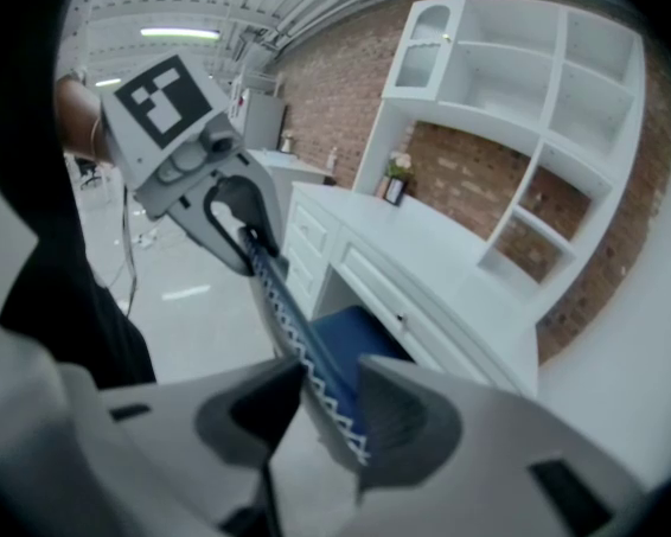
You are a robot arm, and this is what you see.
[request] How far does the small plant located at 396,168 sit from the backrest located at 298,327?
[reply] 1.049 m
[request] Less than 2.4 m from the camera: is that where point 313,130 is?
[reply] Yes
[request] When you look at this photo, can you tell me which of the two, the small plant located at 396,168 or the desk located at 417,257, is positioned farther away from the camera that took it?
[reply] The small plant
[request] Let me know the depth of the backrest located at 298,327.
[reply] 0.119 m
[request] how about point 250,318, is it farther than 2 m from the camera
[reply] No
